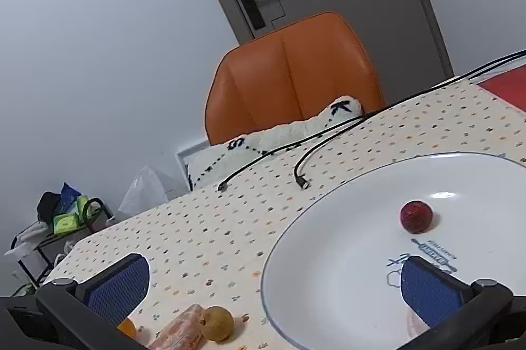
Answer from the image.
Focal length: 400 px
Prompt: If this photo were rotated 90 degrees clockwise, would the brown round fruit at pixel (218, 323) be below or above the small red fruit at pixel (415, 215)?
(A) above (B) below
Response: (A)

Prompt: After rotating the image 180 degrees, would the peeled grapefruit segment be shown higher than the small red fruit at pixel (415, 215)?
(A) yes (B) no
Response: (A)

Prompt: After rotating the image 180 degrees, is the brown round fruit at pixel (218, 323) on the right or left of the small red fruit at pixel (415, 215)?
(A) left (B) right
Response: (B)

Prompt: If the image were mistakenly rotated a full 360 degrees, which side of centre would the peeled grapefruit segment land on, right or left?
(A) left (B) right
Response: (A)

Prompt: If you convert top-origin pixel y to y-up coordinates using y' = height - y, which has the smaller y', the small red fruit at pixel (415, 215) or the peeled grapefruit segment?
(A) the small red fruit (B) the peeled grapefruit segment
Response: (B)

